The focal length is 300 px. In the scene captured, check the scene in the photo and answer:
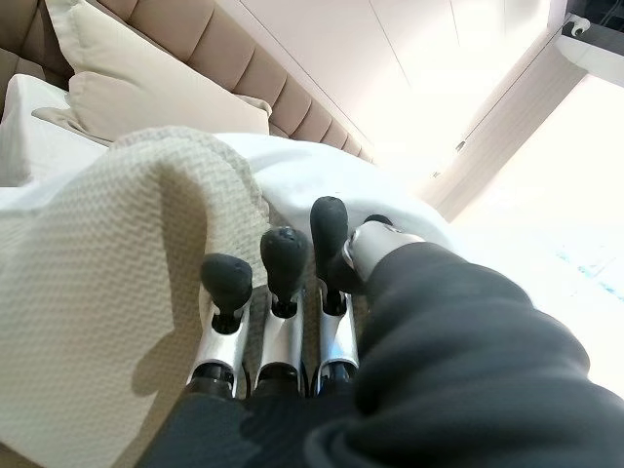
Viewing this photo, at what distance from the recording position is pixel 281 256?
8.7cm

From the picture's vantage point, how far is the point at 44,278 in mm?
107

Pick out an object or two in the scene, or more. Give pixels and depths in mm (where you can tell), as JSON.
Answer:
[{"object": "padded headboard", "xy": [225, 50]}, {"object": "beige waffle-weave underside", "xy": [89, 293], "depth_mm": 108}, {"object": "beige pillow", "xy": [147, 88]}]
